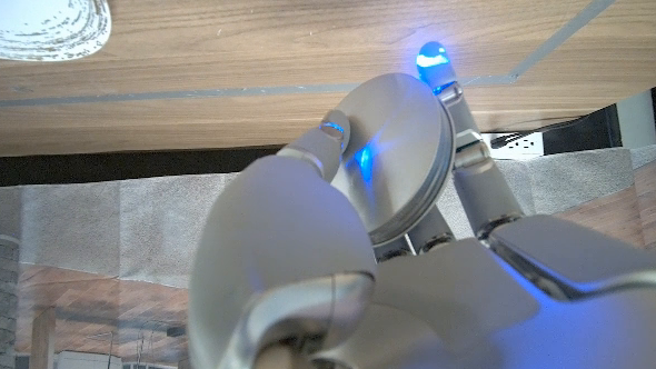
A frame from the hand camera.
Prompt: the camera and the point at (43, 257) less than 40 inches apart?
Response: Yes

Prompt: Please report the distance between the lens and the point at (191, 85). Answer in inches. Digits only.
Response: 12.2

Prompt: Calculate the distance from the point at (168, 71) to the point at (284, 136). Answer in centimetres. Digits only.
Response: 24.1

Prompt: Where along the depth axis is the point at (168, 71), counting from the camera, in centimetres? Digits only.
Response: 28.5

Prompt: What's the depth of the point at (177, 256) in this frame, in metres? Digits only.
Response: 0.518

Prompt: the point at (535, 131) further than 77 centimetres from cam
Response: No

